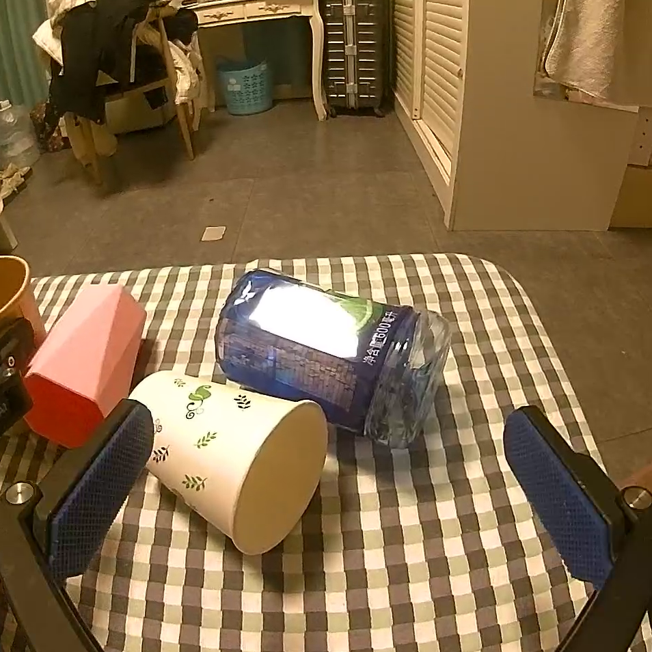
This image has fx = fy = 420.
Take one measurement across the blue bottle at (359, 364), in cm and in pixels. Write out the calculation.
Real size ≈ 11.0 cm
Opposite edges: (217, 324), (438, 386)
Size in the image = √((438 − 217)² + (386 − 324)²) = 230 px
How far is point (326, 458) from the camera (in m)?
0.20
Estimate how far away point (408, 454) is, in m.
0.20
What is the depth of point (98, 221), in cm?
142.5
